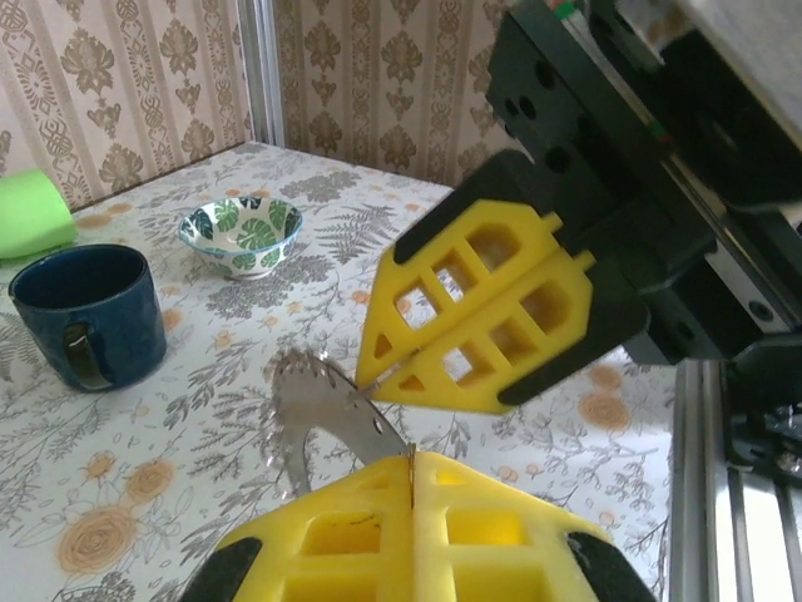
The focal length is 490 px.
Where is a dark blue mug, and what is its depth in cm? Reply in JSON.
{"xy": [107, 348], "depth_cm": 34.7}
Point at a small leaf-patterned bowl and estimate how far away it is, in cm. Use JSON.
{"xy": [243, 235], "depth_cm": 54.6}
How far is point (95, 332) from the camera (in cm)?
33.5
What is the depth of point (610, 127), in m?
0.11
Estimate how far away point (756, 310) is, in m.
0.12
